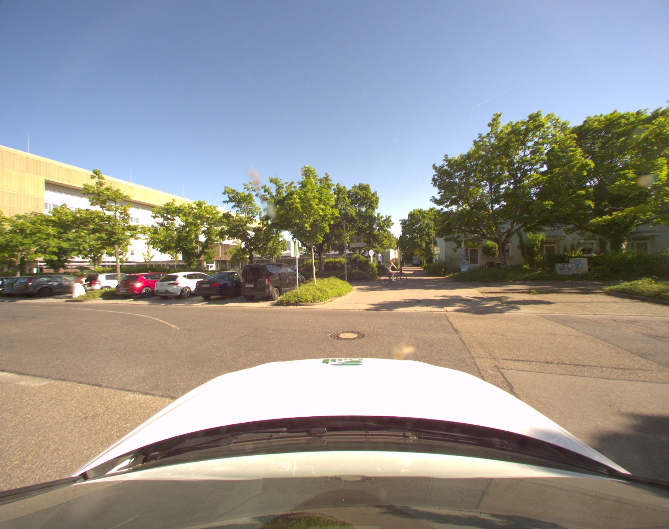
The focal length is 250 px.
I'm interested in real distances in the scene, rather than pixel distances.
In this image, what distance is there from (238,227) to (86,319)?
15583 mm

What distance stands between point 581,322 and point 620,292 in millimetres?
6876

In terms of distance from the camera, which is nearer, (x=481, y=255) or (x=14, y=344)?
(x=14, y=344)

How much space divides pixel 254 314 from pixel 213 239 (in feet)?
68.8

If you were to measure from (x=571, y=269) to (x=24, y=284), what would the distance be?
36008 mm

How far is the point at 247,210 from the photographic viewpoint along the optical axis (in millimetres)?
24592

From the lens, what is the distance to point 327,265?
23.6 meters

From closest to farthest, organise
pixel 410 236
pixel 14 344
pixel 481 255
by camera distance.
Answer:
pixel 14 344
pixel 481 255
pixel 410 236

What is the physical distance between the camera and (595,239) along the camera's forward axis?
20312 mm

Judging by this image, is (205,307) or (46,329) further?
(205,307)

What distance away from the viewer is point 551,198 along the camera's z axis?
1338 centimetres

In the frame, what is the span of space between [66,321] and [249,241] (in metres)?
17.1

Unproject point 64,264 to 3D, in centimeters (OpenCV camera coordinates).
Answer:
(-3650, 20, 3328)

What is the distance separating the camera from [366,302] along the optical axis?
1067cm

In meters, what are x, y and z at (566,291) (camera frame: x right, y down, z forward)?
(10.17, 1.25, 11.19)

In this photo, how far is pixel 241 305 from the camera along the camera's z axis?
35.9ft

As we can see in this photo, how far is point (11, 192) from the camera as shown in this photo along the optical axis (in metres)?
57.0

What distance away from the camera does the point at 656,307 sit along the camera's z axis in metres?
7.80

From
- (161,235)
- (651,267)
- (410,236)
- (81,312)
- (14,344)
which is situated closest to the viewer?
(14,344)

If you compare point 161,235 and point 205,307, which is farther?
point 161,235

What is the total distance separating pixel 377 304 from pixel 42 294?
77.0ft

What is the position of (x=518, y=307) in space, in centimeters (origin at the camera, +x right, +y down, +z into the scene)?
(599, 148, 837)

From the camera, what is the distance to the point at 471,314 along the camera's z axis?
7613mm
